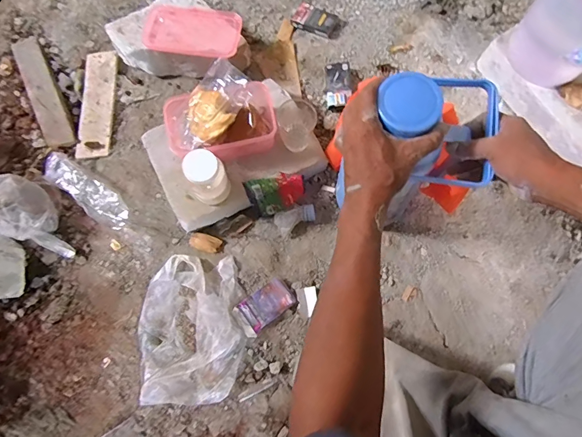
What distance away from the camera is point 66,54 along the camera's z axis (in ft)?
2.936

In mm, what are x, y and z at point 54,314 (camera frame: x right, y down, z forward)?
(-439, 178, 747)

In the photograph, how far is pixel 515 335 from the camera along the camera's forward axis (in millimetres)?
696

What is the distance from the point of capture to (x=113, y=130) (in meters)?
0.842

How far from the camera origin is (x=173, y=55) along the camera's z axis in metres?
0.806

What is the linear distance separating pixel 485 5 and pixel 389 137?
64.8cm

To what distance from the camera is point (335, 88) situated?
811 mm

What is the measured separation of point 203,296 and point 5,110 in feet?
1.979

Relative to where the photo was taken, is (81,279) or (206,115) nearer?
(206,115)

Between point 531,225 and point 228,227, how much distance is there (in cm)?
58.9

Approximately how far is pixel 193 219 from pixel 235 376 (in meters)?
0.292

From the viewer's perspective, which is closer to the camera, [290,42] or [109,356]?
[109,356]

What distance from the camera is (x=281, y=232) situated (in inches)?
29.82

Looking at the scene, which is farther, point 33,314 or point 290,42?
point 290,42

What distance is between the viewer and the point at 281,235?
76.3 cm

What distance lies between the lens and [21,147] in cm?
84.9

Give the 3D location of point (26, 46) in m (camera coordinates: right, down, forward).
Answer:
(-0.583, -0.379, 0.888)

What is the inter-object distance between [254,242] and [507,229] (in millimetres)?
489

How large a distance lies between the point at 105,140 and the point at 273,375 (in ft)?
1.902

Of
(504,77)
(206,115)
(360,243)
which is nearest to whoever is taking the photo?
(360,243)

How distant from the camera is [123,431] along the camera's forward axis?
68.4cm

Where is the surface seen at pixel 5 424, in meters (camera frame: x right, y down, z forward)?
(-0.485, 0.350, 0.688)

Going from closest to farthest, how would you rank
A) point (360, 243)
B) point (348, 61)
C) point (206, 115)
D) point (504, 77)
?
point (360, 243) < point (206, 115) < point (504, 77) < point (348, 61)
